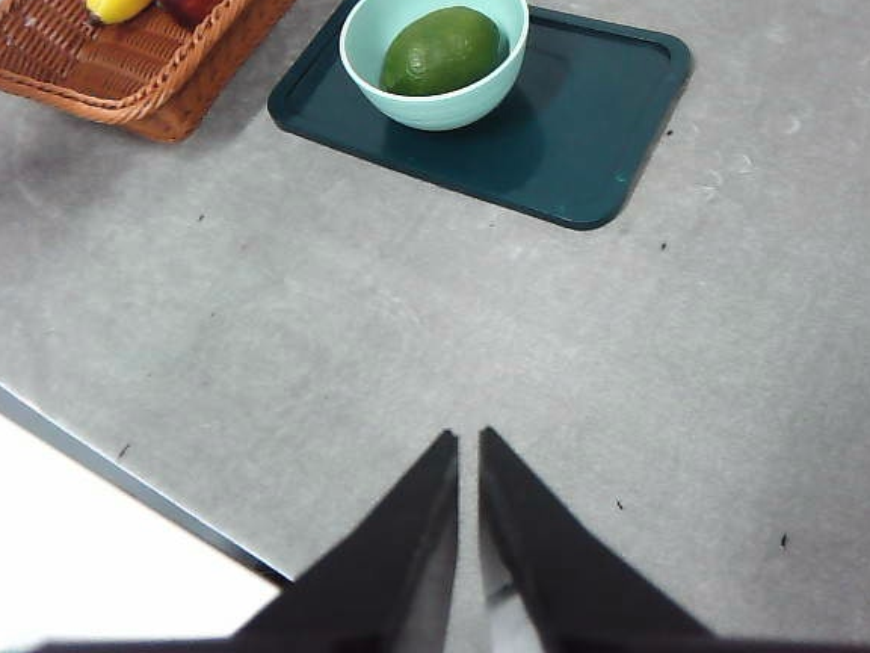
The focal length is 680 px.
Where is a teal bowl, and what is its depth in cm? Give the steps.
Location: (366, 38)
Opposite edges: (341, 27), (522, 60)
Size in pixels = sqrt((522 - 341)**2 + (60 - 27)**2) = 184 px
True size ~ 11.7 cm
Depth = focal length * true size / size in pixels = 680 * 11.7 / 184 = 43.2 cm
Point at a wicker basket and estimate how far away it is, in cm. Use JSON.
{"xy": [138, 71], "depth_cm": 52.7}
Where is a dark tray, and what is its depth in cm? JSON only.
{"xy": [604, 126], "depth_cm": 44.4}
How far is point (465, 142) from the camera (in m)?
0.456
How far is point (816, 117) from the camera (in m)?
0.428
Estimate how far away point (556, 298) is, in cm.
39.4
